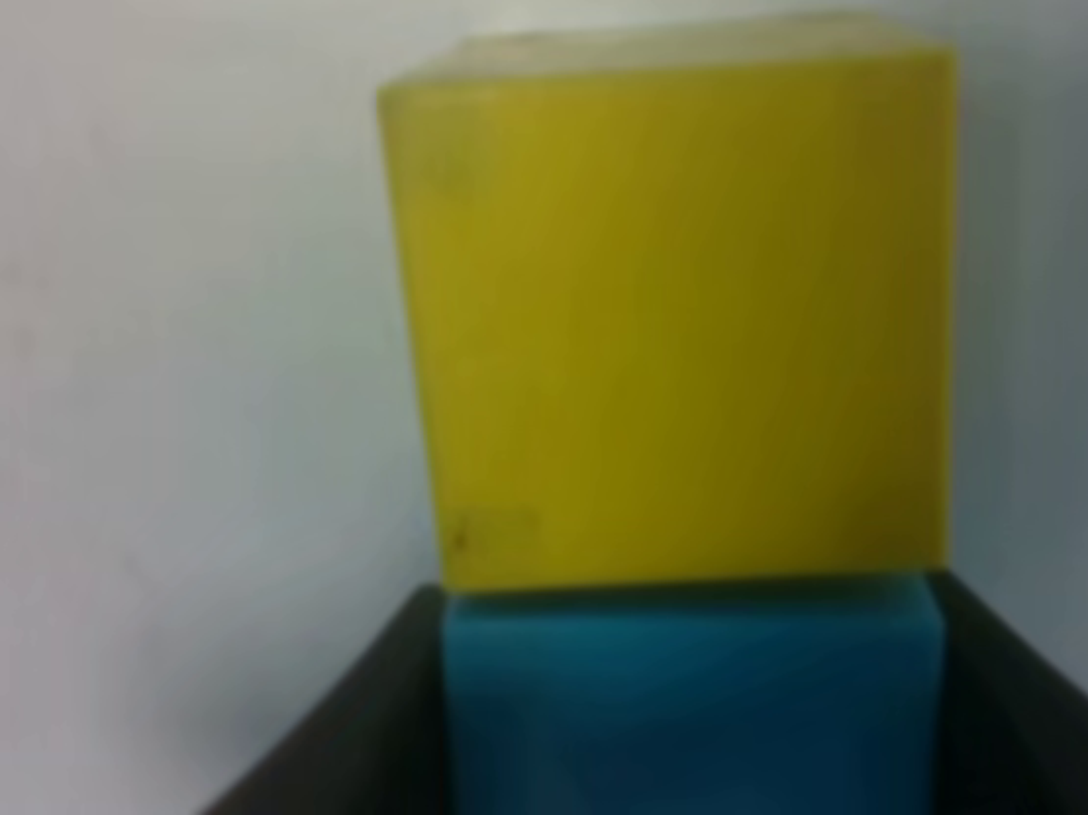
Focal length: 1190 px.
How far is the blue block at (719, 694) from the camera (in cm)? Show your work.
Real size: about 4.1 cm
Opposite edges: (445, 694), (938, 694)
Size in the image = 938 - 445 = 493 px
Distance from the camera = focal length * real size / size in the image = 1190 * 4.1 / 493 = 9.9 cm
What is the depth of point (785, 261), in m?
0.087
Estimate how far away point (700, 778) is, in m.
0.101
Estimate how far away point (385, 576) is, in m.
0.137
